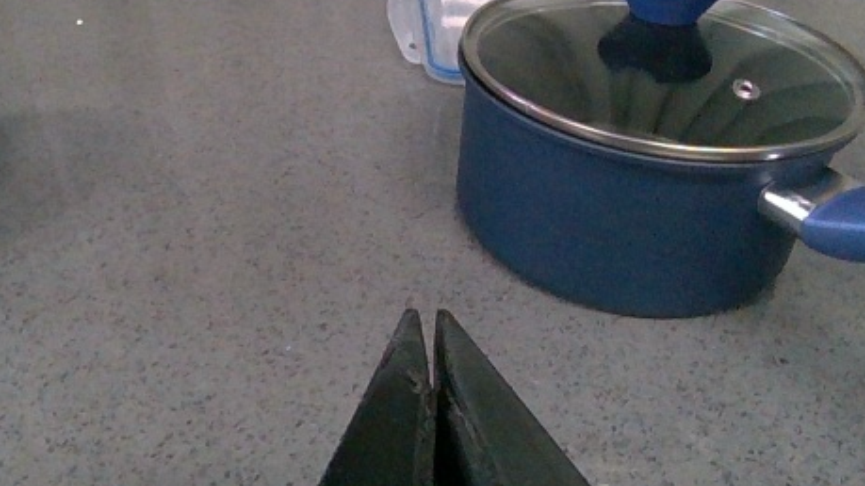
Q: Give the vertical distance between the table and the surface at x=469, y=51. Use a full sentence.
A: The surface at x=469, y=51 is 3.6 in above the table.
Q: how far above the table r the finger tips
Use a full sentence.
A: To bring its tips level with the table, the hand must descend 6.3 in.
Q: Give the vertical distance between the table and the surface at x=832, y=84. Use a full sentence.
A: Relative to the table, the height of the surface at x=832, y=84 is 3.7 in.
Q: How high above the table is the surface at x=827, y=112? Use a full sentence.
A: Measured up from the table, the surface at x=827, y=112 is at 3.7 in.
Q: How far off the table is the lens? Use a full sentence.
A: The lens's height over the table is 9.2 in.
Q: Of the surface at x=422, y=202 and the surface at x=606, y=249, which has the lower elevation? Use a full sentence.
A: Of the surface at x=422, y=202 and the surface at x=606, y=249, the surface at x=422, y=202 is lower.
